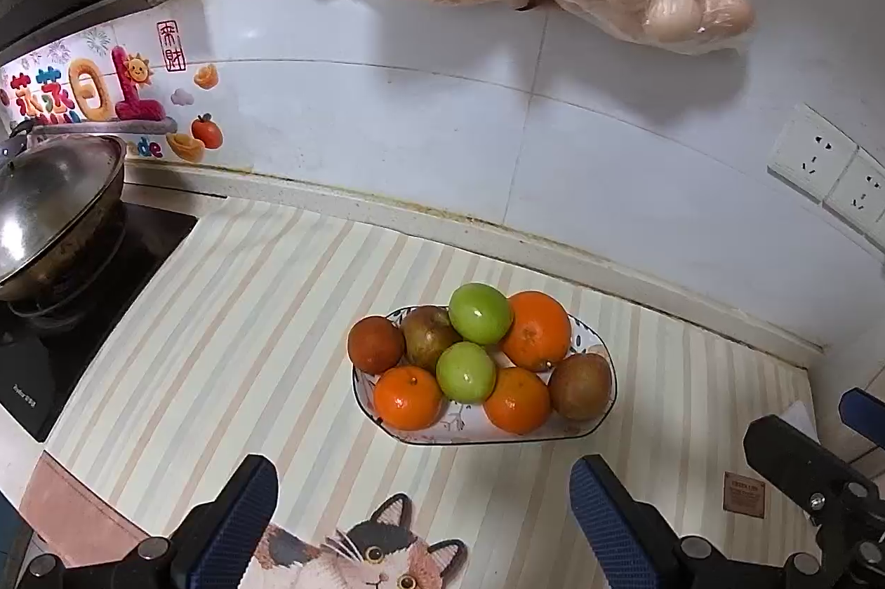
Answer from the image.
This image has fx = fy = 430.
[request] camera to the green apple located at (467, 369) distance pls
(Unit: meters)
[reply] 0.368 m.
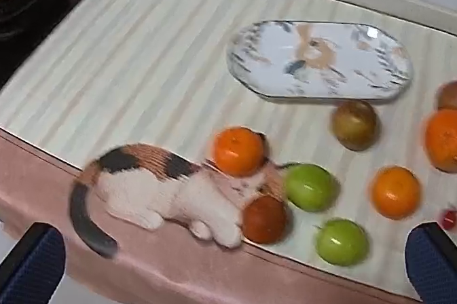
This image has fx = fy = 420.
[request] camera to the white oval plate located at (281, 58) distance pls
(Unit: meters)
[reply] 0.635 m.
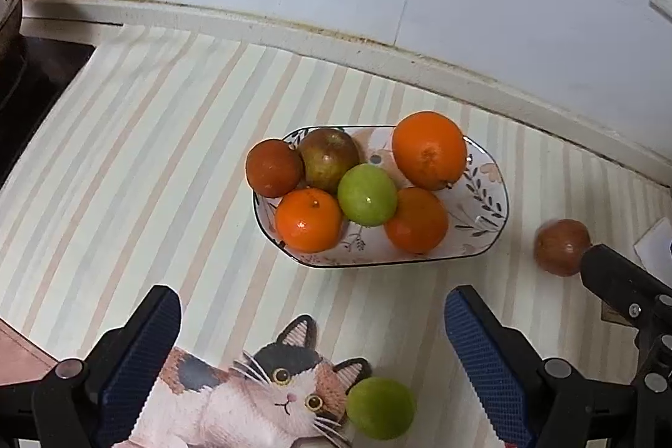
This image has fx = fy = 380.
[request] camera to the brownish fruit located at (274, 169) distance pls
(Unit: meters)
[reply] 0.343 m.
